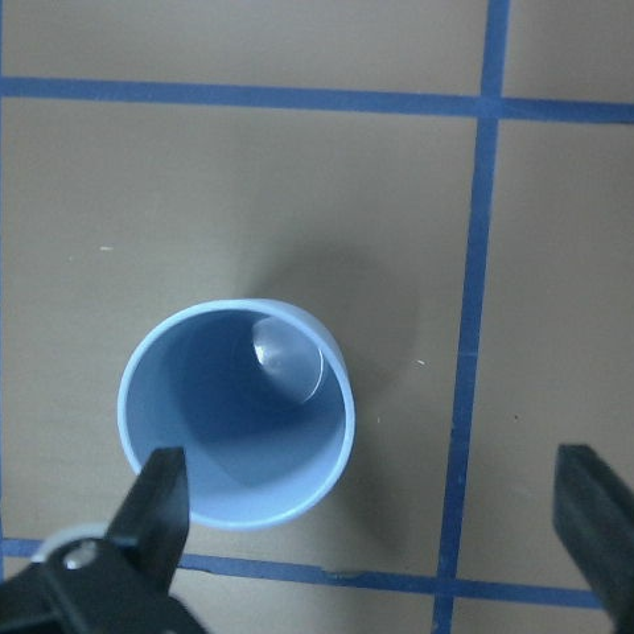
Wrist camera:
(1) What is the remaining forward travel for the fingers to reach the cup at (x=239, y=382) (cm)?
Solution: approximately 14.3 cm
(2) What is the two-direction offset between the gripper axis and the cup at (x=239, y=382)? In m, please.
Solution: 0.057 m to the left, 0.025 m down
